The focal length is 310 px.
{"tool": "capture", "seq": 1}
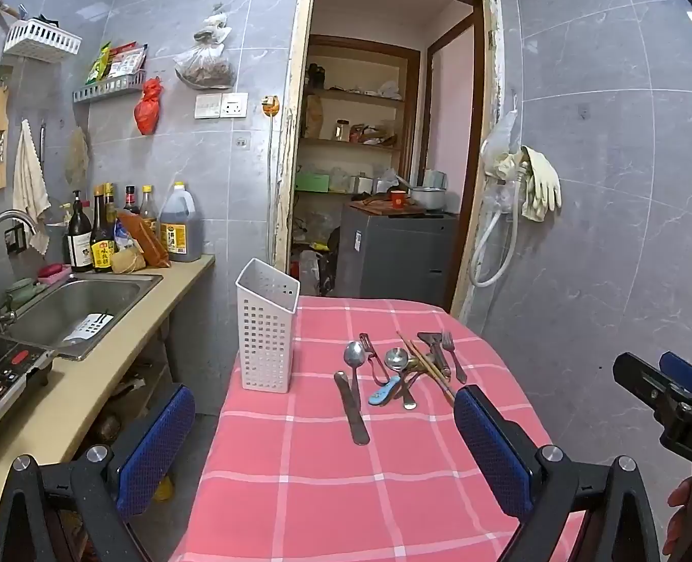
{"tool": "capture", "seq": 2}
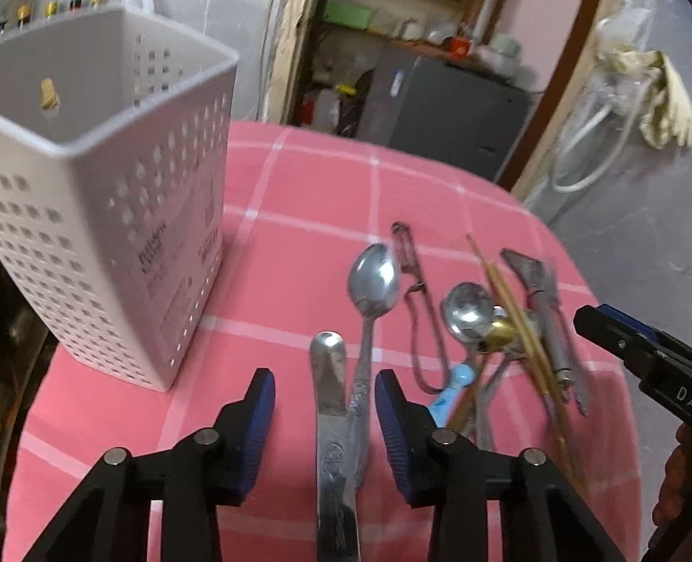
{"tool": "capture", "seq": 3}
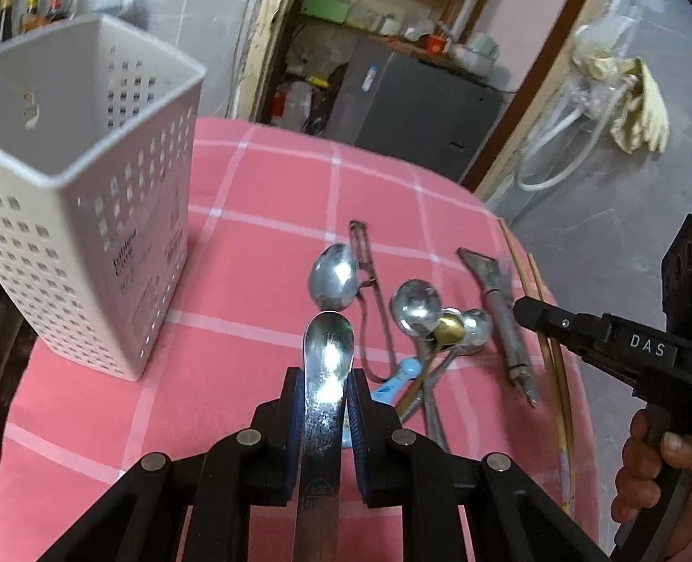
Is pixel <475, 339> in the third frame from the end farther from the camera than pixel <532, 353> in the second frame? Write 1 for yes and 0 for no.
1
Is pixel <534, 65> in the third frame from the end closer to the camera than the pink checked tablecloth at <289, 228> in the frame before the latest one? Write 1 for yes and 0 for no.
0
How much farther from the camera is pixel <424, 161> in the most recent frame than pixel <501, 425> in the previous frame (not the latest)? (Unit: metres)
0.982 metres
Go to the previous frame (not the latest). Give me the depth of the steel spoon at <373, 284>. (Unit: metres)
0.204 metres
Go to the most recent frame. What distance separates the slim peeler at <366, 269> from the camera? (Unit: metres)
0.259 metres
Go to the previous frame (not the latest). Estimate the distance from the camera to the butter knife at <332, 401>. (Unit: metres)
0.156 metres
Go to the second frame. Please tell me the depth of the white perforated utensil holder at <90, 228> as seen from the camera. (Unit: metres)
0.058 metres
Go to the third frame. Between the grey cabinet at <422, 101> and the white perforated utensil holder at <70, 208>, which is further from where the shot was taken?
the grey cabinet
